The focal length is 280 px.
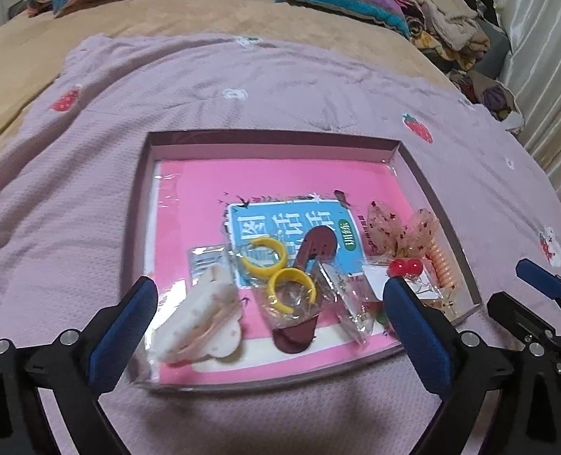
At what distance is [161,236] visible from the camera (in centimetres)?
22.6

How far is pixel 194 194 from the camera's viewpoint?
0.842ft

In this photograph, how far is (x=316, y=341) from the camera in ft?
0.677

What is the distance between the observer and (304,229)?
257mm

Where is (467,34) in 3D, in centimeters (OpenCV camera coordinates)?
(116.2, -112.5, 108.7)

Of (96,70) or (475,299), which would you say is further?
(96,70)

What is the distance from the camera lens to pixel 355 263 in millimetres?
252

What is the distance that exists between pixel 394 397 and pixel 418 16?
5.799ft

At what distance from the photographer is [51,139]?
23.7 cm

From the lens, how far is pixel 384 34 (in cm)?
81.4

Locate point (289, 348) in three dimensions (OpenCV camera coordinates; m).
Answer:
(0.007, 0.091, 0.196)

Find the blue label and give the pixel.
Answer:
(292, 228)

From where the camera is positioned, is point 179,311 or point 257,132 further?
point 257,132

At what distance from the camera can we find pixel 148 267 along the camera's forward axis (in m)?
0.208

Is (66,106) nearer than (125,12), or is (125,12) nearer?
(66,106)

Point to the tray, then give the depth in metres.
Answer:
[269,136], 0.283 metres

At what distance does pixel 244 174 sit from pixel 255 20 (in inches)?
23.51

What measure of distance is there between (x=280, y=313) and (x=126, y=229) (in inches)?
5.02

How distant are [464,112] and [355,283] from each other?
2.010ft
